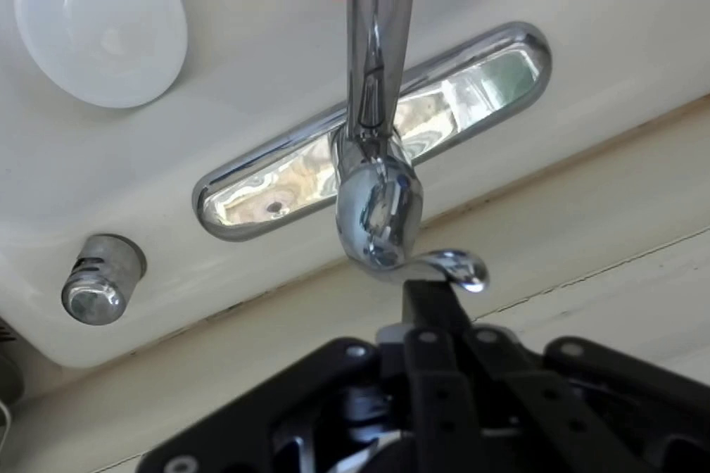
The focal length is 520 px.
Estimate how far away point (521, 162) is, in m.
0.361
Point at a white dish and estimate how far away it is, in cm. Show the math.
Position in the image: (103, 49)
Edge pixels: (29, 54), (186, 54)
Size in pixels = 186 − 29 = 157 px
Actual size ≈ 13.0 cm
Depth = focal length × actual size / size in pixels = 520 × 13.0 / 157 = 43.1 cm
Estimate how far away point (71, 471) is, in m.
0.385
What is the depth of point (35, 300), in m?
0.394
